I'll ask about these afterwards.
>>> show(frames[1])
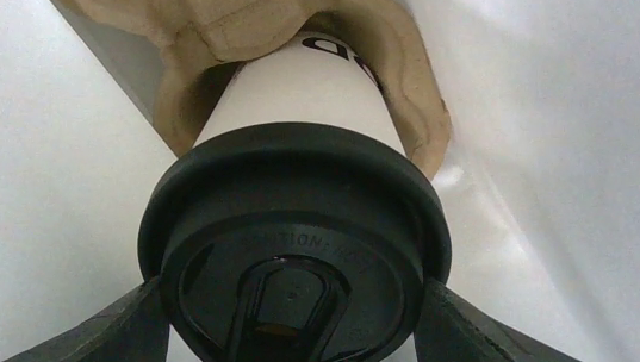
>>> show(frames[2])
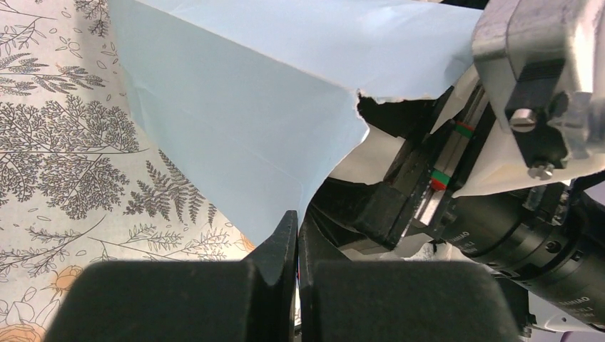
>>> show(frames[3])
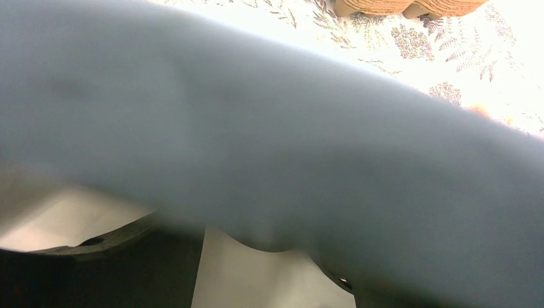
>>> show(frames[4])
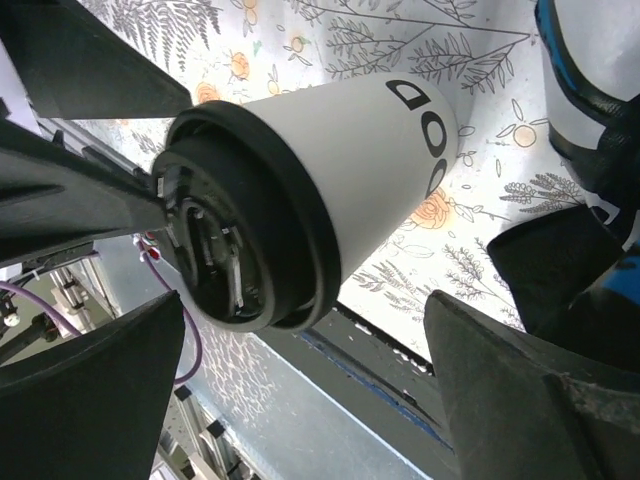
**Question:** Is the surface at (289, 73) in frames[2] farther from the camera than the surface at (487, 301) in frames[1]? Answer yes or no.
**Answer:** no

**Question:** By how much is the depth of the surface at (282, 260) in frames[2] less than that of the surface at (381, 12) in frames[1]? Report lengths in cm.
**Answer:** 16.0 centimeters

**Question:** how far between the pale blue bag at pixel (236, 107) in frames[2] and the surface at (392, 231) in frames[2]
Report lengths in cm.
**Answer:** about 9.4 centimeters

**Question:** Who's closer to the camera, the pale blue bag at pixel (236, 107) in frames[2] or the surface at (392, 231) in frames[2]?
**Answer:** the surface at (392, 231) in frames[2]

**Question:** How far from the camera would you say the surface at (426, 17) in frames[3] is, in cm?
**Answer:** about 39.2 centimeters

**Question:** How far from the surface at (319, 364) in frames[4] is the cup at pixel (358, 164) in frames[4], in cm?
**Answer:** about 29.0 centimeters

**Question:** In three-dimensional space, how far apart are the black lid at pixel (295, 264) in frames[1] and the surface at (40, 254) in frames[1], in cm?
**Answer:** about 15.7 centimeters

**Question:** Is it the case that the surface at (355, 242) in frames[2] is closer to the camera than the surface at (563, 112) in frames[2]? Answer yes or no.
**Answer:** no

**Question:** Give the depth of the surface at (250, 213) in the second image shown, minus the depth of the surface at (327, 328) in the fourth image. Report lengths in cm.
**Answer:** -19.1 centimeters

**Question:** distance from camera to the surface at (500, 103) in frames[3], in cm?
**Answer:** about 41.0 centimeters

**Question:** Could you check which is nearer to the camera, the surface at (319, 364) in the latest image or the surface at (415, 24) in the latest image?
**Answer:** the surface at (415, 24) in the latest image

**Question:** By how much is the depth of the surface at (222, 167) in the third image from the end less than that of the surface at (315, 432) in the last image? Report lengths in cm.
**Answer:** 30.3 centimeters

